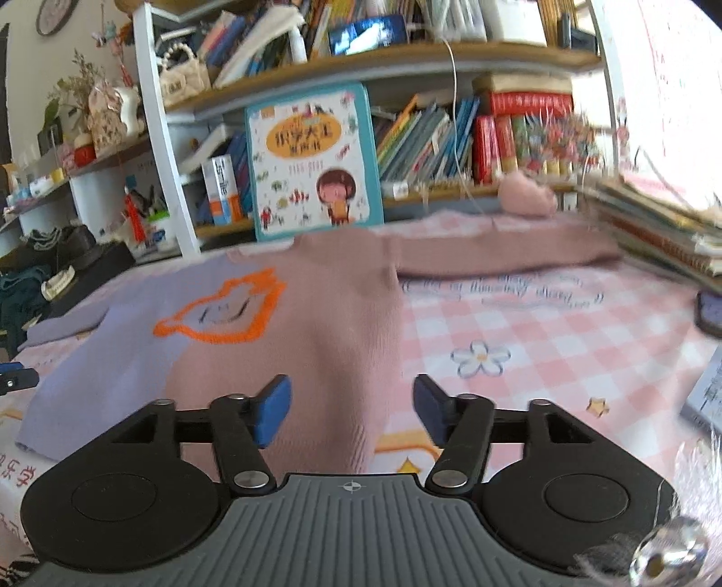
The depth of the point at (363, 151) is 57.3 cm.
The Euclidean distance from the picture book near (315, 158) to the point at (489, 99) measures 38.1 cm.
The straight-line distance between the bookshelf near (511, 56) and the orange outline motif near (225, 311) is 66.8 cm.
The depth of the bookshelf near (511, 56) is 46.5 cm.
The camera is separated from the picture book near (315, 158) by 58.5 cm.
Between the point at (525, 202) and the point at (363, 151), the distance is 30.2 cm.
